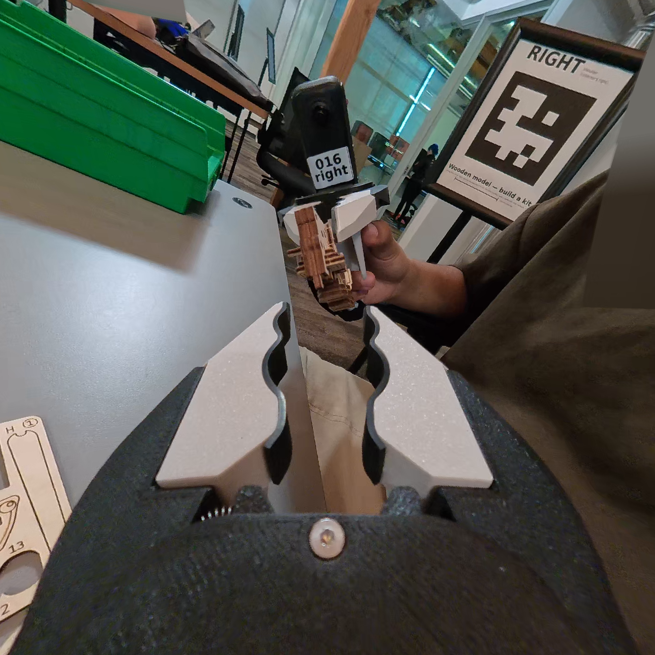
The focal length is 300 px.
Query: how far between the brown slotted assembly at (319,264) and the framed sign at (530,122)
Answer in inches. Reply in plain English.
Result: The segment joining the brown slotted assembly at (319,264) and the framed sign at (530,122) has a length of 26.7 inches.
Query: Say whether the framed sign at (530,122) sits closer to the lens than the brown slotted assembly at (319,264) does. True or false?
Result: false
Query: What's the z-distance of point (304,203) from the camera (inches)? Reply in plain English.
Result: Measured from the camera, point (304,203) is 10.4 inches away.
